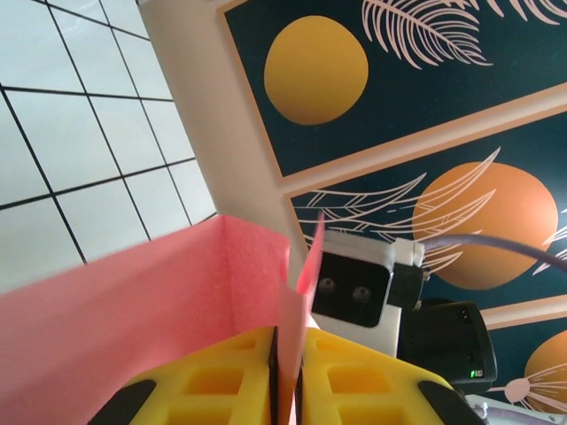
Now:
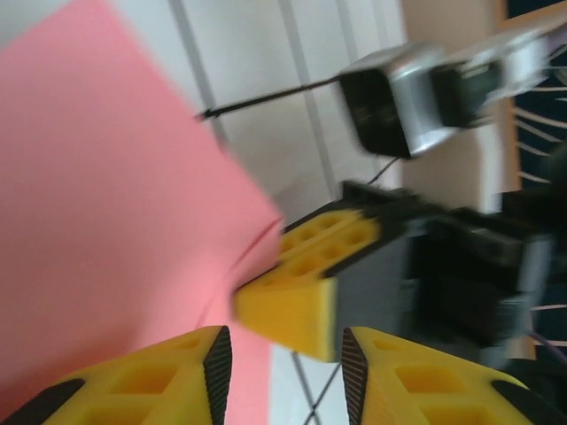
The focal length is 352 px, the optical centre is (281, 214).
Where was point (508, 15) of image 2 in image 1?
[285, 174]
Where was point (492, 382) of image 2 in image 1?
on the gripper
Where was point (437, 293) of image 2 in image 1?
out of view
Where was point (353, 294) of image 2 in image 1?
out of view
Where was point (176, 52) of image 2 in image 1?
out of view
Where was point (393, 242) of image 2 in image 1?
out of view
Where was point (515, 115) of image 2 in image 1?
[306, 240]
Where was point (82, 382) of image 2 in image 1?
on the gripper
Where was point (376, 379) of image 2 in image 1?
on the gripper
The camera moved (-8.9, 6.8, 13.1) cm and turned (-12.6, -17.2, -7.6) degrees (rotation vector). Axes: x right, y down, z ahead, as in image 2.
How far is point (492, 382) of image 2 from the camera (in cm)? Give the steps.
In image 1: it moves with the camera, so can't triangulate
Depth ≈ 6.2 cm
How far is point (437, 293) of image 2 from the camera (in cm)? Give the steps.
In image 1: out of view, so can't triangulate
Depth ≈ 14.9 cm
